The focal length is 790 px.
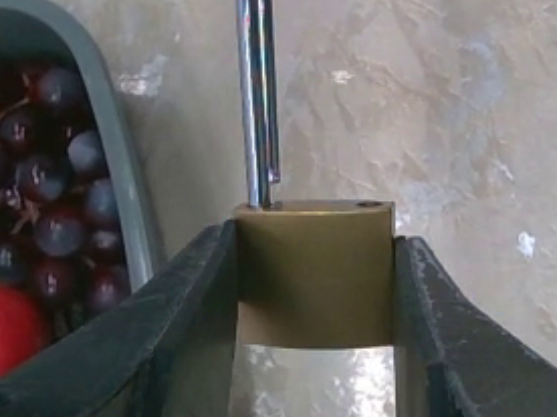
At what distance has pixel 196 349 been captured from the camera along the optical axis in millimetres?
108

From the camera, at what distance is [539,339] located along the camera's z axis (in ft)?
0.952

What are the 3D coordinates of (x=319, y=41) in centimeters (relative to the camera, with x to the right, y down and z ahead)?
(1.8, -7.4, 34.2)

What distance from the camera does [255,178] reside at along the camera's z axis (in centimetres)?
14.7

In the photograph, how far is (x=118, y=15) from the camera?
37.4cm

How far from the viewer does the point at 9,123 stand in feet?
1.027

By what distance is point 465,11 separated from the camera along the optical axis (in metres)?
0.326

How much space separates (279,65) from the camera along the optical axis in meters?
0.345

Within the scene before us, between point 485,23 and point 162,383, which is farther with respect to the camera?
point 485,23

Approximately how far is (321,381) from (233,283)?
180 mm

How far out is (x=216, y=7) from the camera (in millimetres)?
360

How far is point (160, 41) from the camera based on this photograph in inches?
14.34

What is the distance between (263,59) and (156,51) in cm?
23.2

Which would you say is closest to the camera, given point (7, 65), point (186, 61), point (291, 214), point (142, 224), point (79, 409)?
point (79, 409)

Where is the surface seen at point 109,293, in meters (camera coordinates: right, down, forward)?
(-0.063, 0.031, 0.313)

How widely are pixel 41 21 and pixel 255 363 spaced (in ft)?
0.515

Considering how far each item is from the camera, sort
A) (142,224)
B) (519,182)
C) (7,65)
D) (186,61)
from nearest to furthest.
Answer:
(142,224) → (519,182) → (7,65) → (186,61)

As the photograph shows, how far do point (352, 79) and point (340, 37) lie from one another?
0.069 feet

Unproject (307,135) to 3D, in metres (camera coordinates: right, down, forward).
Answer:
(0.013, -0.031, 0.334)

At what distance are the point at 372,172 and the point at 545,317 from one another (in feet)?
0.291

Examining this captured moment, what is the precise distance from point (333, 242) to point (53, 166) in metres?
0.187

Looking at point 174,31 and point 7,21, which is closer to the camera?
point 7,21

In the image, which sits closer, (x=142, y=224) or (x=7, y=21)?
(x=142, y=224)
